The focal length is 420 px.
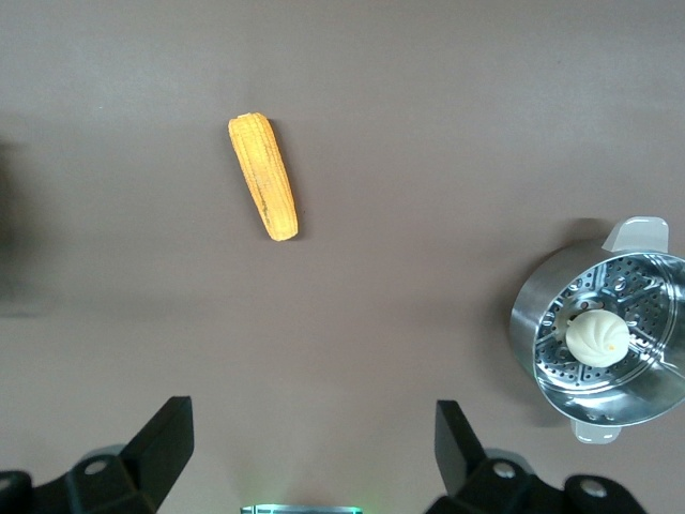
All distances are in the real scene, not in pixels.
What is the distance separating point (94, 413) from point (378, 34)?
66.3 centimetres

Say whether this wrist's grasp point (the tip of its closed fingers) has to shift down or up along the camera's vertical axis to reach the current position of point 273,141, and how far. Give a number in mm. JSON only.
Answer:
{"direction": "up", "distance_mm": 198}

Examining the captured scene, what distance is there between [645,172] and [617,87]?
11.7 centimetres

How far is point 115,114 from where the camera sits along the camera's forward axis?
0.507 meters

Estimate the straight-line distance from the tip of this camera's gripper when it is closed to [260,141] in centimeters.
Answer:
37.6

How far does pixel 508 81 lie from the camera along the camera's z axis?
49.8cm

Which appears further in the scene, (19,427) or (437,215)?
(19,427)

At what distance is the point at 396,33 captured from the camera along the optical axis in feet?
1.587

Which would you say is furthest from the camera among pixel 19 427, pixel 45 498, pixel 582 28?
pixel 19 427

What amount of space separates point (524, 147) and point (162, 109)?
45.3 cm

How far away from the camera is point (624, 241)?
0.483 meters

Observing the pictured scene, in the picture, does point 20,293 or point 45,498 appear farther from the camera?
point 20,293

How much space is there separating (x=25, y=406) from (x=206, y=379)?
0.915ft

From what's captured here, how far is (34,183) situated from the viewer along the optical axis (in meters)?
0.529

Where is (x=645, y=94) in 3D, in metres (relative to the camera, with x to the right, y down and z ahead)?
(0.369, -0.201, 0.503)

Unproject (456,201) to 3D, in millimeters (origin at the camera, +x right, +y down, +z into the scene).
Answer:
(144, -74, 537)

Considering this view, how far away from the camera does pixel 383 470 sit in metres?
0.651

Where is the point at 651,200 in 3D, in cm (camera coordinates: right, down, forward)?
(40.2, -7.6, 53.8)

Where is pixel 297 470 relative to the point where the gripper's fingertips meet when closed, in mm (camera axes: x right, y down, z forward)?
(-65, 274, 486)

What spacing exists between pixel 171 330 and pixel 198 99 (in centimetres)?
31.4

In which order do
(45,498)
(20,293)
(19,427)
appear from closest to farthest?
1. (45,498)
2. (20,293)
3. (19,427)

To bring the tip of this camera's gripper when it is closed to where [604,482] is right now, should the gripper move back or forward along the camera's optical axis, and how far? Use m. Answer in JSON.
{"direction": "back", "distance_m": 0.067}

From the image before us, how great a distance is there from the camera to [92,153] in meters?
0.519

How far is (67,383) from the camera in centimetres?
60.5

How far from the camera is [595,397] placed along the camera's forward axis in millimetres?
592

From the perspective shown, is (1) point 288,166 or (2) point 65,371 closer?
(1) point 288,166

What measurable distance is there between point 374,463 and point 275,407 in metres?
0.181
